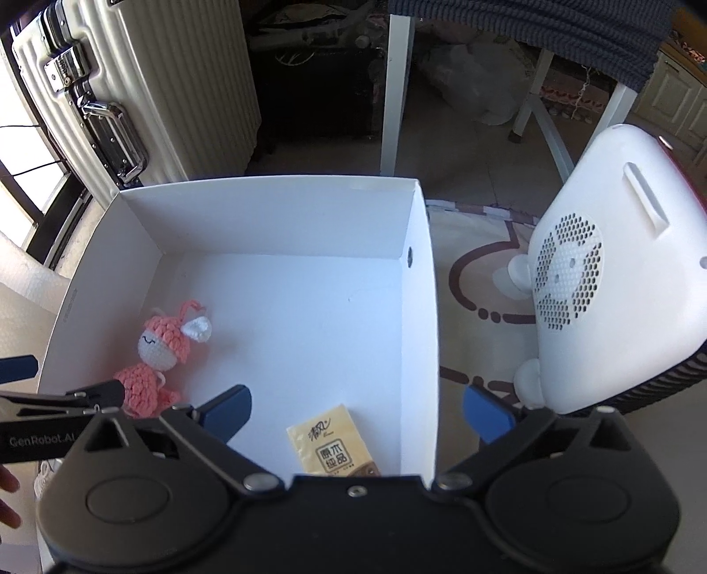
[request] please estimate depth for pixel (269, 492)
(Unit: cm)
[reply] 5.3 cm.
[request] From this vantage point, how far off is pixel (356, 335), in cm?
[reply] 31.8 cm.
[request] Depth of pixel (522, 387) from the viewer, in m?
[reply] 0.289 m.
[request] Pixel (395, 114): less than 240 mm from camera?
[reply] No.
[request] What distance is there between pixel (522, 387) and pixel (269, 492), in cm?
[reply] 29.9 cm.
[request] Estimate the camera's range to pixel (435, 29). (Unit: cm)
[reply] 62.5 cm.
